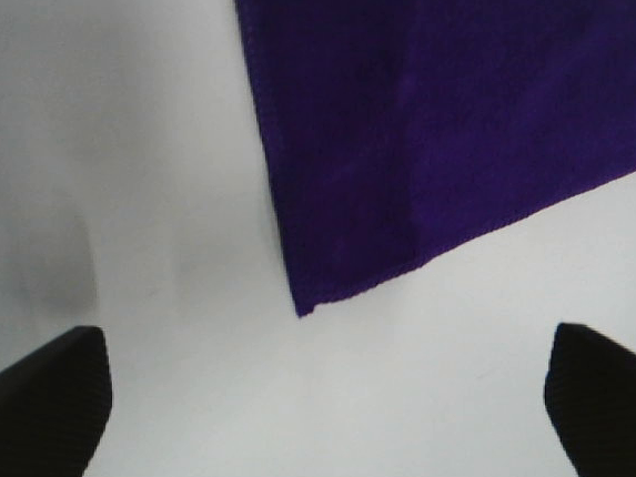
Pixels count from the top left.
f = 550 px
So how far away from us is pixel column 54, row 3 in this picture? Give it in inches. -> Approximately 4.8 in.
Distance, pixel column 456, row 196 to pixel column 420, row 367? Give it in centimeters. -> ~6.3 cm
